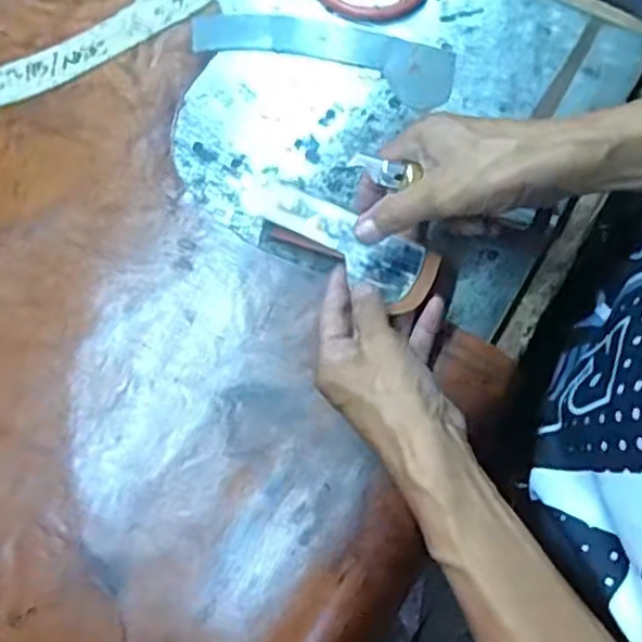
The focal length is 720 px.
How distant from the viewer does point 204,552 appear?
459 mm

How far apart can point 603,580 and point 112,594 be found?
292mm

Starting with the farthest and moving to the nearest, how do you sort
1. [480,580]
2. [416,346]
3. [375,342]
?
[416,346] → [375,342] → [480,580]

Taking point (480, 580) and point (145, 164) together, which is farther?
point (145, 164)

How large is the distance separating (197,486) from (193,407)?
5.1 cm

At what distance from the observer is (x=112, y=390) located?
487 millimetres

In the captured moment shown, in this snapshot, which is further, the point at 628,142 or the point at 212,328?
the point at 212,328

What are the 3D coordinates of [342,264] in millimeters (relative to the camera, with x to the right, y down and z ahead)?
(14, -37, 471)

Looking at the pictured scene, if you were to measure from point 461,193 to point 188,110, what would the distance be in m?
0.236

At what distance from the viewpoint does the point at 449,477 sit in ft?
1.223

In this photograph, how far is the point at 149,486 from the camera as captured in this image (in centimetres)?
47.1

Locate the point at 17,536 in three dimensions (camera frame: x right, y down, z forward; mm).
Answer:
(-192, 137, 470)

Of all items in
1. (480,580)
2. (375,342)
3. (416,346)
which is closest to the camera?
(480,580)

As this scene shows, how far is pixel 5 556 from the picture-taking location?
1.541 ft

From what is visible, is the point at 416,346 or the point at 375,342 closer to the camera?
the point at 375,342

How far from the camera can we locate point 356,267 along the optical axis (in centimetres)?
46.9

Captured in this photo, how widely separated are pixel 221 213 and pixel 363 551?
251 millimetres

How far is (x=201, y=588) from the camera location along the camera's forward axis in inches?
17.84

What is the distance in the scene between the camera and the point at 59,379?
1.608 feet

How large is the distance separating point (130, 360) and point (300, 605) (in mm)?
193

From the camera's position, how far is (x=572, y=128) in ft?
1.268

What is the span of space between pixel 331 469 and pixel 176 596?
123mm

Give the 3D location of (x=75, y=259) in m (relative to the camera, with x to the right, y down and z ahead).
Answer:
(-0.169, -0.042, 0.506)
